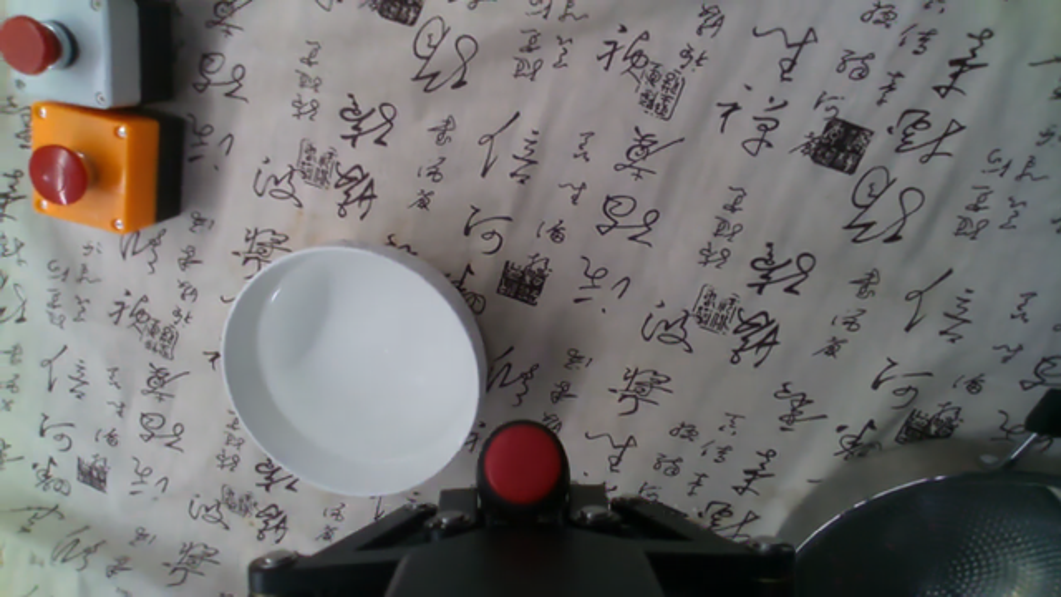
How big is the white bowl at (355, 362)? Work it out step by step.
Actual size: about 18.4 cm
Edge pixels: (353, 246), (353, 495)
Size in the image = 495 - 246 = 249 px
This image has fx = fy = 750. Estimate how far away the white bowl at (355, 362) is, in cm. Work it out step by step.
Depth = focal length * actual size / size in the image = 750 * 18.4 / 249 = 55.4 cm
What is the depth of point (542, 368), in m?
0.56
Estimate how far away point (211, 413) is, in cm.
62.8
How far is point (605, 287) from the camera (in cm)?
53.6
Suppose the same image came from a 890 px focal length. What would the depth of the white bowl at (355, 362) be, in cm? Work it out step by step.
Depth = focal length * actual size / size in the image = 890 * 18.4 / 249 = 65.8 cm
